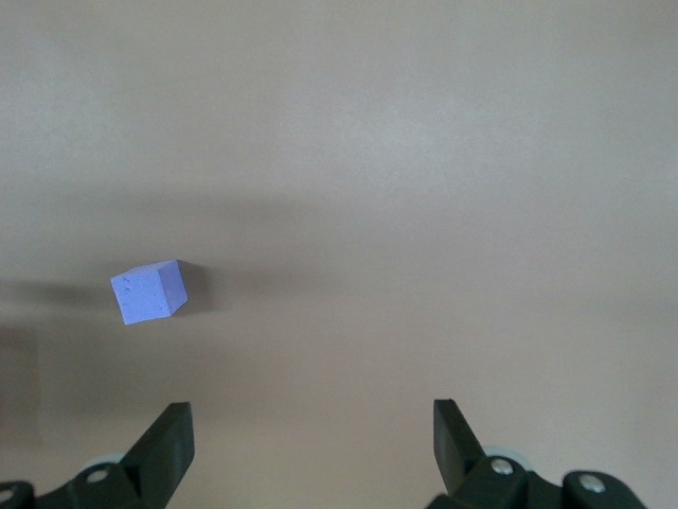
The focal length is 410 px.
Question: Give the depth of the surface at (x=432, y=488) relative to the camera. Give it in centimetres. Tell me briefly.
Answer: I'd estimate 63.8 cm.

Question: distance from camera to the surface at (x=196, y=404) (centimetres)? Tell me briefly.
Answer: Around 59.9 cm.

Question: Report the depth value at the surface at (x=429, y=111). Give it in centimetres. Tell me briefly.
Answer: Depth: 51.6 cm.

